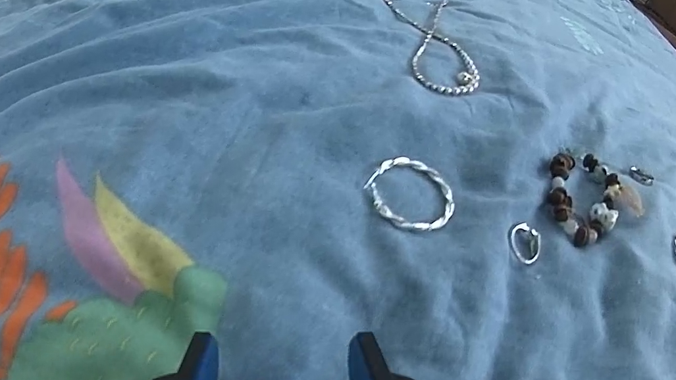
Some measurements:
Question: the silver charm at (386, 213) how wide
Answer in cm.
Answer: ~4.0 cm

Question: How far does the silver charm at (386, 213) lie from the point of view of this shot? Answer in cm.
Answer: ~16.8 cm

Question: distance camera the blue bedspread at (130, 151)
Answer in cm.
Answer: ~17.8 cm

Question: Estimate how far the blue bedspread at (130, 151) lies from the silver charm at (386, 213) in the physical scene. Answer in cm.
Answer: ~12.0 cm

